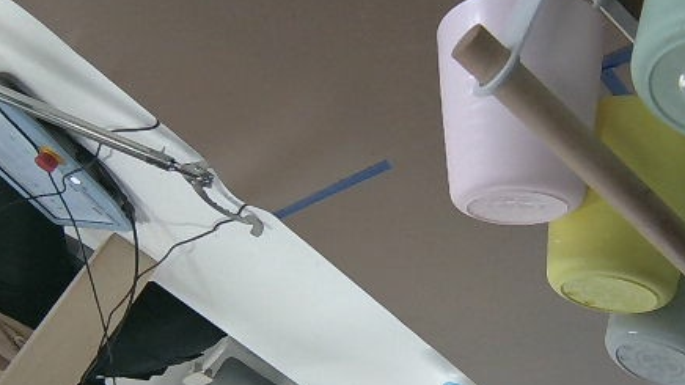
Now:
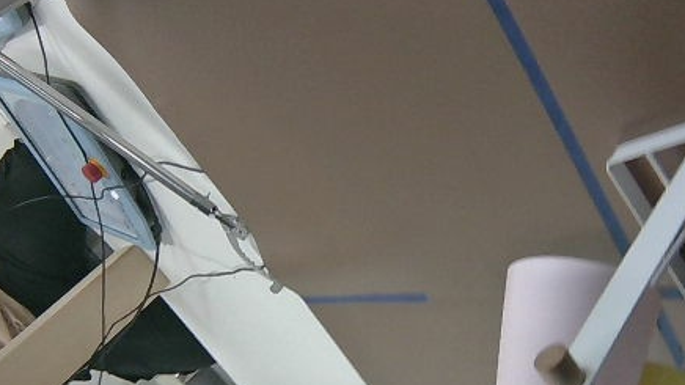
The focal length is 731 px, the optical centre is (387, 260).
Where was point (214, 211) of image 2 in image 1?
[172, 163]
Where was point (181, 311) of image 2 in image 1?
[175, 289]
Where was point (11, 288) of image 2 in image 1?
[5, 308]
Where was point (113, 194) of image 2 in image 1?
[74, 179]
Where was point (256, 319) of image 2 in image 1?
[251, 272]
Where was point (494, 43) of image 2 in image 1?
out of view
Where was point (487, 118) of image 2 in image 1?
out of view
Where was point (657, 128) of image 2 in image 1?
out of view
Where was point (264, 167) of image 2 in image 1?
[194, 71]
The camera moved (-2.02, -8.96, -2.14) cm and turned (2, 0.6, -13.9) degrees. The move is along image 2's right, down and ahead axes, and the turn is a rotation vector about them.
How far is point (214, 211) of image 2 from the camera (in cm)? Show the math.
In image 1: (172, 163)
Lens distortion: small
Without the rotation = (172, 163) rotated by (-2, -0.6, 13.9) degrees = (191, 139)
Shift in y = 139 - 211 = -72 px
Pixels from centre = 139 - 260 = -121 px
Depth = (focal length × move down - pixels from centre × move ahead) / shift = (731 × (-8.96) - (-121) × (-2.14)) / (-72) = (-6549.76 - 258.94) / (-72) = -6808.7 / (-72) = 94.6 cm
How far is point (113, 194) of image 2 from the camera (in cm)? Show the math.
In image 1: (74, 179)
Lens distortion: small
Without the rotation = (74, 179) rotated by (-2, -0.6, 13.9) degrees = (92, 131)
Shift in y = 131 - 194 = -63 px
Pixels from centre = 131 - 260 = -129 px
Depth = (focal length × move down - pixels from centre × move ahead) / shift = (731 × (-8.96) - (-129) × (-2.14)) / (-63) = (-6549.76 - 276.06) / (-63) = -6825.82 / (-63) = 108.3 cm
